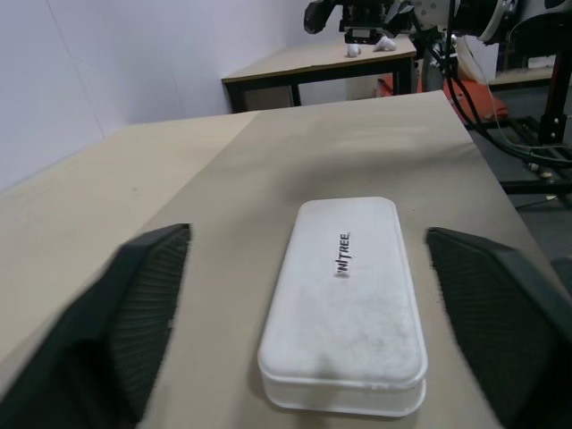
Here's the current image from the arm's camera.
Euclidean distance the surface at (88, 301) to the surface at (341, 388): 0.138 meters
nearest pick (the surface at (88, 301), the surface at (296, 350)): the surface at (88, 301)
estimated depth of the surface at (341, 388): 0.166 meters
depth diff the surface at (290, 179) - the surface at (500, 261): 0.385 meters
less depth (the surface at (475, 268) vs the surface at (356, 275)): the surface at (475, 268)
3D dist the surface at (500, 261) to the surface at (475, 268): 0.007 meters
